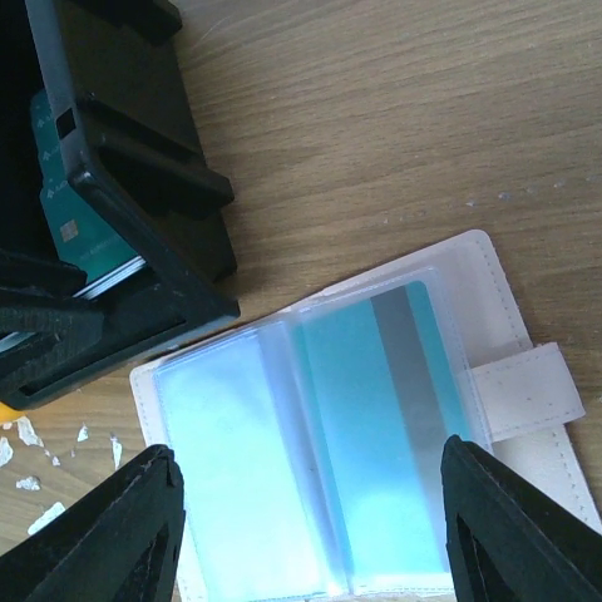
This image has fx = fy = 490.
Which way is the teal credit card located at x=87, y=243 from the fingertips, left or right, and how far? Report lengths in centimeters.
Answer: 11 cm left.
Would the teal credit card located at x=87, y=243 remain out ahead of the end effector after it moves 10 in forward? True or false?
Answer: False.
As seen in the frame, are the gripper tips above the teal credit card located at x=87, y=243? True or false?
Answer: False.
